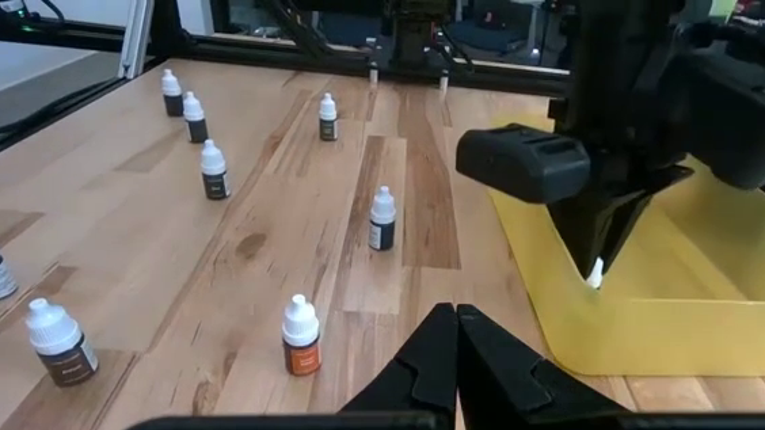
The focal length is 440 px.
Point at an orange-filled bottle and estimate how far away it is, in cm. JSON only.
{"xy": [299, 316], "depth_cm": 22.2}
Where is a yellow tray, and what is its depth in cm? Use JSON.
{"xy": [742, 251], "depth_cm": 33.6}
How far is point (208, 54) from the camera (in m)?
0.685
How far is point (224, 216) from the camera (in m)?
0.353
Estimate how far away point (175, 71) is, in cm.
64.5
